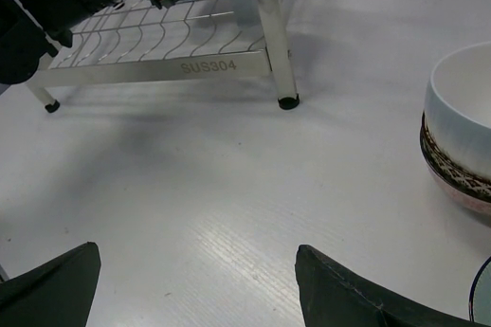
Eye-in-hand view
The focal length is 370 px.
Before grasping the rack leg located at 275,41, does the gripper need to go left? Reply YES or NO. NO
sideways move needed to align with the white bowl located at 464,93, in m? 0.179 m to the right
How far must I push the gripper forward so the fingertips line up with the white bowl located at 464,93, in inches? 5.5 in
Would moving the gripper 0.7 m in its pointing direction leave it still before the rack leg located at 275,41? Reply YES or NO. NO
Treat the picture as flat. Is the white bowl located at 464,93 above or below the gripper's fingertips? above
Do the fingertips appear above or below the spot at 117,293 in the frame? above
